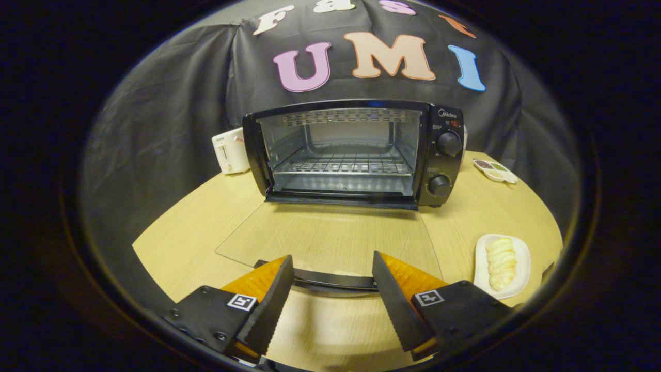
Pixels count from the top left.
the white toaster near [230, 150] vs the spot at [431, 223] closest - the spot at [431, 223]
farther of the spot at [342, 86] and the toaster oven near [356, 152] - the spot at [342, 86]
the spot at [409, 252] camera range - 20.3 centimetres
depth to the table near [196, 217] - 29.8 centimetres
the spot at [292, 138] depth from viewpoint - 34.2 centimetres
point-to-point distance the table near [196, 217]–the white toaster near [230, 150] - 26.7 centimetres
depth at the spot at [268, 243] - 23.1 centimetres
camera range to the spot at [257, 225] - 26.9 centimetres
